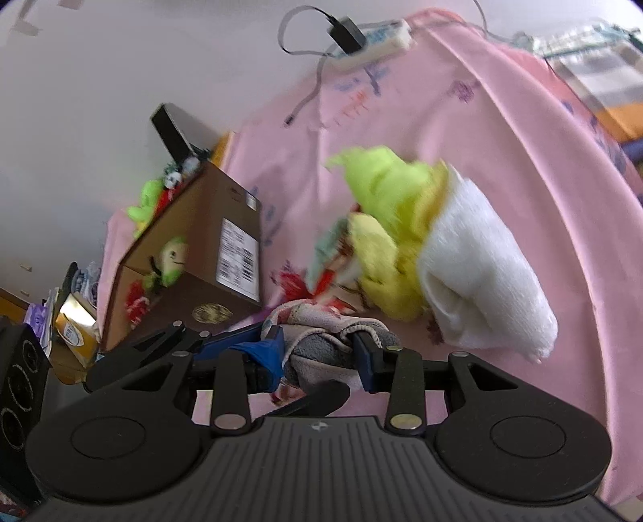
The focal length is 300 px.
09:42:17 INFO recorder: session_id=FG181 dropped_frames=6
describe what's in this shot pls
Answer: A black gripper holds a grey and pinkish cloth over a pink sheet, with yellow-green and white cloths to the right, an open brown box of colourful plush-looking items to the left, and a power strip at the top.
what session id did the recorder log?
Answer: FG181
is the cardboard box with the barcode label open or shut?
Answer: It's open, with plush-looking items visible in it.
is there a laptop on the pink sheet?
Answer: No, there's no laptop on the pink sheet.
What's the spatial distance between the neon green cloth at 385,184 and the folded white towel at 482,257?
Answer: Measured point to point, the neon green cloth at 385,184 and the folded white towel at 482,257 are 4.4 in apart.
